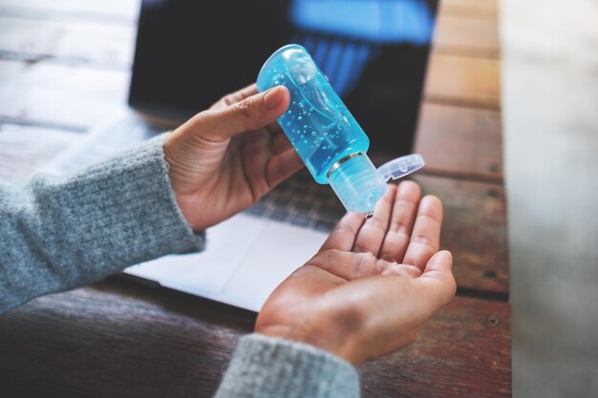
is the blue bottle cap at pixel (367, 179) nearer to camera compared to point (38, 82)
Yep.
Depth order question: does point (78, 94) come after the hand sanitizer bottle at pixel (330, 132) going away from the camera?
Yep.
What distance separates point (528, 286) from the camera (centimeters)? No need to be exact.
Around 62 centimeters.
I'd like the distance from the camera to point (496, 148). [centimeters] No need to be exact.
Around 65 centimeters.
